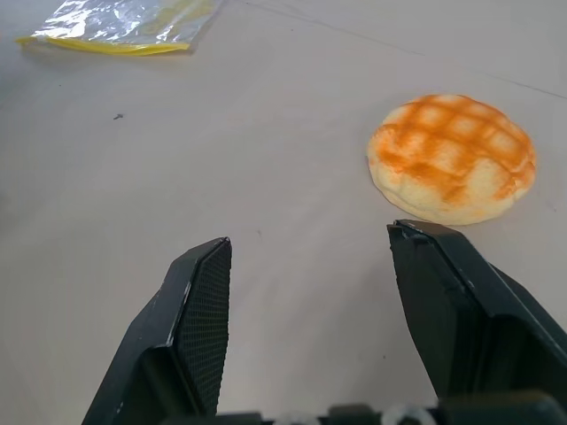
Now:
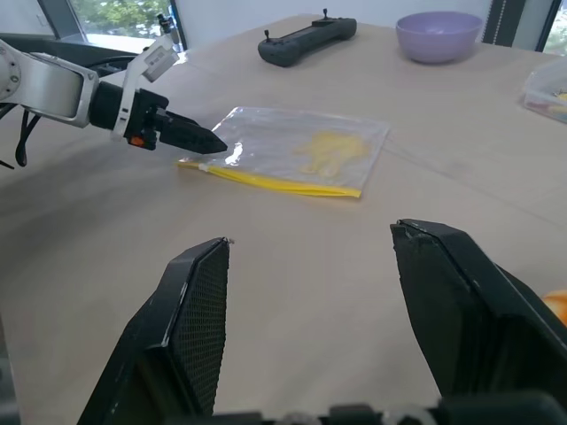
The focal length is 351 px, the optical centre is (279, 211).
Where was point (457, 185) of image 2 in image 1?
[345, 26]
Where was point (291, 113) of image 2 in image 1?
out of view
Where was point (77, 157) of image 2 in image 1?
out of view
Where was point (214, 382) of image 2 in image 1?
on the gripper
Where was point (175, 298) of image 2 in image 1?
on the gripper
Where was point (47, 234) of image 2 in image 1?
out of view
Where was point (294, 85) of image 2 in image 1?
out of view
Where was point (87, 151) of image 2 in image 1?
out of view
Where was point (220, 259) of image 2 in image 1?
on the gripper
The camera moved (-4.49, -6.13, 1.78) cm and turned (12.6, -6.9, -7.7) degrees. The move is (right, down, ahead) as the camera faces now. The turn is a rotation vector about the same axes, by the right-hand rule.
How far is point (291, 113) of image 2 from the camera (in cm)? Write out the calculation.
In image 1: out of view, so can't triangulate
Estimated depth ~ 45.7 cm
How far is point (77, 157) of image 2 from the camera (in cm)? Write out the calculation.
In image 1: out of view, so can't triangulate
Estimated depth ~ 44.2 cm
